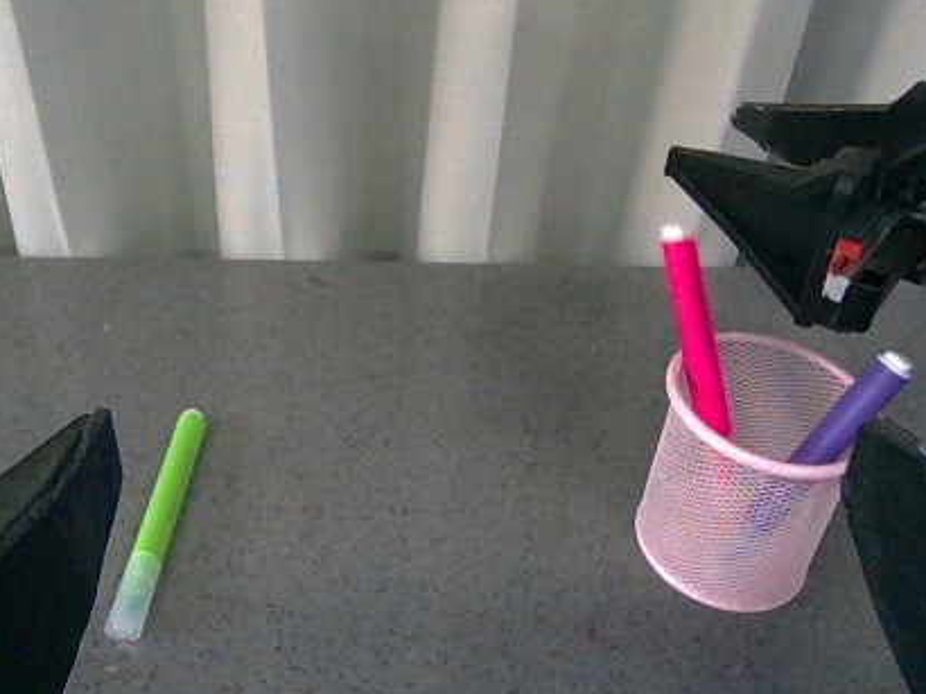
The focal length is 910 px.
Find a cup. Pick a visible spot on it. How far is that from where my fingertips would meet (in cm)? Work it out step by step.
Where the fingertips would meet: pixel (472, 452), depth ≈ 10.2 cm
Cup: pixel (732, 521), depth ≈ 37.9 cm
Forward = object depth - fingertip depth = 37.9 - 10.2 = 27.7 cm
Right of the fingertips ≈ 13.5 cm
Down from the fingertips ≈ 8.8 cm
Straight-line distance = √(forward² + right² + down²) = √(27.7² + 13.5² + 8.8²) = 32.0 cm
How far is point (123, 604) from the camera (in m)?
0.390
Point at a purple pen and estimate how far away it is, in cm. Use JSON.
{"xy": [886, 374], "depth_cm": 35.4}
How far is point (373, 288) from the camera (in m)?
0.634
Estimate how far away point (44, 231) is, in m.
0.630
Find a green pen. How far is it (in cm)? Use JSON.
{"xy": [150, 552], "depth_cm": 41.0}
